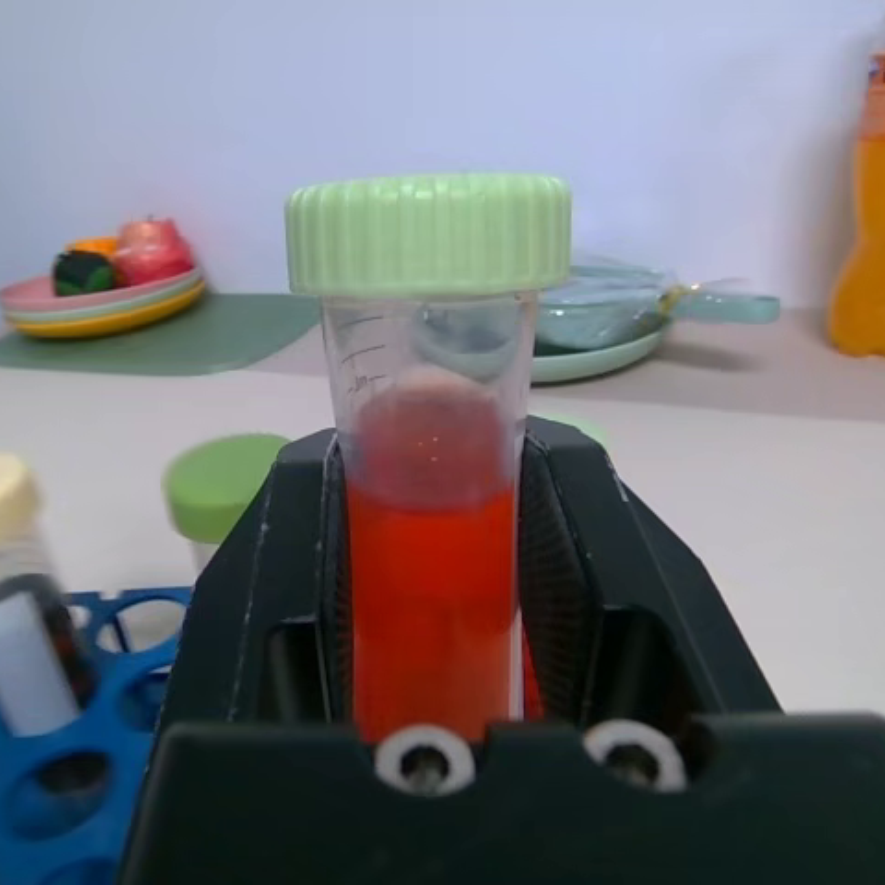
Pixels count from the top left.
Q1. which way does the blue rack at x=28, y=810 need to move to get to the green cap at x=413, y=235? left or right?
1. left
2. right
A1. 2

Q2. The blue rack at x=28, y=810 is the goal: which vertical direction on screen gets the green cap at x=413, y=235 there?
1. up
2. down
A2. 2

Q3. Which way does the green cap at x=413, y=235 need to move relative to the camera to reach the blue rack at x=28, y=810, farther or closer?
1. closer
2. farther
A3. 2

